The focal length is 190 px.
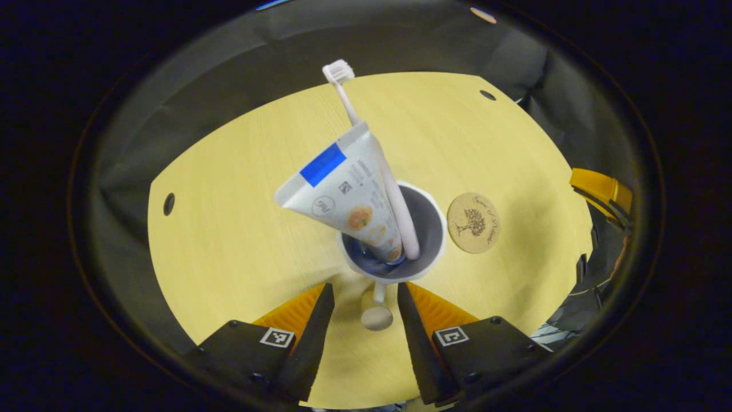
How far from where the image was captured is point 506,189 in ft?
0.87

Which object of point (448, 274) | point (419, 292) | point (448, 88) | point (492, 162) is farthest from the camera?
point (448, 88)

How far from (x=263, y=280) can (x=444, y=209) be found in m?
0.29

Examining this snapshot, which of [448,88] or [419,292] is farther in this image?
[448,88]

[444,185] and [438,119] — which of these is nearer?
[444,185]

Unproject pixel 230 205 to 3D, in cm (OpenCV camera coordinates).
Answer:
(-22.5, -0.4, 24.1)

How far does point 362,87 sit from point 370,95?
4.6 cm

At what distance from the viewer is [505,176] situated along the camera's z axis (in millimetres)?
273

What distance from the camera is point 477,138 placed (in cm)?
29.8

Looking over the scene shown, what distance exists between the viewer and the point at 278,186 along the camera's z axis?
254 mm

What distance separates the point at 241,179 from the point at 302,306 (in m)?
0.27

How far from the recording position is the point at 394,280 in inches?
4.88

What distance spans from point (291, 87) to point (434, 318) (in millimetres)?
520

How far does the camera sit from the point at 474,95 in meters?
0.35

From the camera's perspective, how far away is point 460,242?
0.771 ft

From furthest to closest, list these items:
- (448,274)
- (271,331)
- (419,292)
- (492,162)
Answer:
(492,162)
(448,274)
(419,292)
(271,331)

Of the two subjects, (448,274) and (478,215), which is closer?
(448,274)

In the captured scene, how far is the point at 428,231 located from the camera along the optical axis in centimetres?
15.6

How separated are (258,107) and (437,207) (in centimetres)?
45.6

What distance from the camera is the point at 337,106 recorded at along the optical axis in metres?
0.31

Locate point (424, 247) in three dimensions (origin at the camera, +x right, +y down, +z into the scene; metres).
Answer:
(0.054, 0.041, 0.156)

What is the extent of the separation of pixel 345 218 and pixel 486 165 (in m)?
0.32

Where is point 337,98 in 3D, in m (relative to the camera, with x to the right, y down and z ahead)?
(-0.062, -0.268, 0.320)
